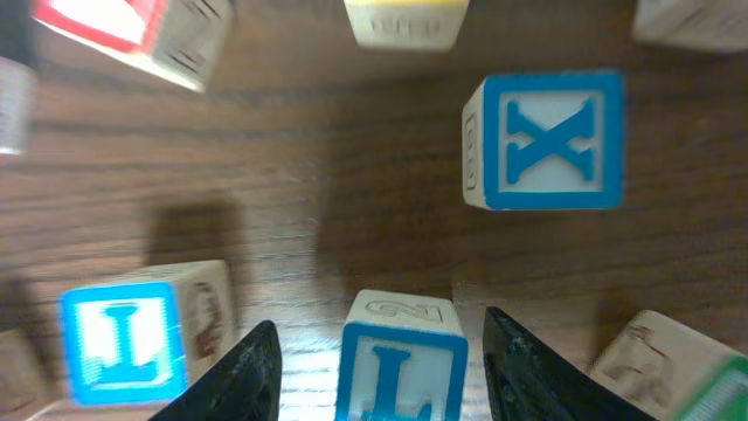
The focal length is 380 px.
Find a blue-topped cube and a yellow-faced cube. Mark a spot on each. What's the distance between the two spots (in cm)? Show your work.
Blue-topped cube: pixel (544, 150), depth ~ 8.5 cm
Yellow-faced cube: pixel (395, 23), depth ~ 9.8 cm
Gap across the image ~ 4.8 cm
Depth gap = 9.8 - 8.5 = 1.3 cm
Straight-line distance = sqrt(gap across the image**2 + depth gap**2) = sqrt(4.8**2 + 1.3**2) = 5.0 cm
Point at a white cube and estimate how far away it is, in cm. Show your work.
Location: (403, 354)
Opposite edges: (342, 353), (465, 365)
Span in the image = sqrt((465 - 342)**2 + (365 - 353)**2) = 124 px
Physical span ~ 2.9 cm
Distance = focal length * physical span / span in the image = 380 * 2.9 / 124 = 8.9 cm
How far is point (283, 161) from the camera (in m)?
0.121
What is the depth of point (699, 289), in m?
0.112
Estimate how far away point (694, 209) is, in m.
0.111
